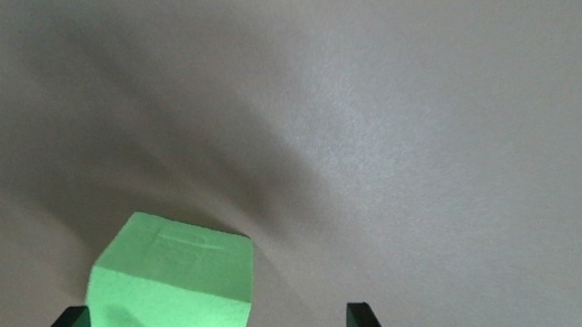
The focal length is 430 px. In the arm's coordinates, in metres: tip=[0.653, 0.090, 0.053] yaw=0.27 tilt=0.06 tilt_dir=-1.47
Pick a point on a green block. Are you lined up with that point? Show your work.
Green block: at (168, 324)
Spot straight below the gripper: (220, 309)
Gap right in the image: about -0.019 m
Gap up in the image: about -0.001 m
Image right, in the arm's axes = (cos(yaw), sin(yaw)) = (cos(0.27), sin(0.27)) = (0.964, 0.267)
Image up, in the arm's axes = (-sin(yaw), cos(yaw)) = (-0.267, 0.964)
Move = gap right * image right + gap up * image up = -0.019 * (0.964, 0.267) + (-0.001) * (-0.267, 0.964) = (-0.018, -0.006) m
Target = tip + move = (0.653, 0.090) + (-0.018, -0.006) = (0.635, 0.084) m
Distance to move = sqrt((-0.018)^2 + (-0.006)^2) = 0.019 m
Lined up (within 0.02 m)? 0.019 < 0.02, so yes
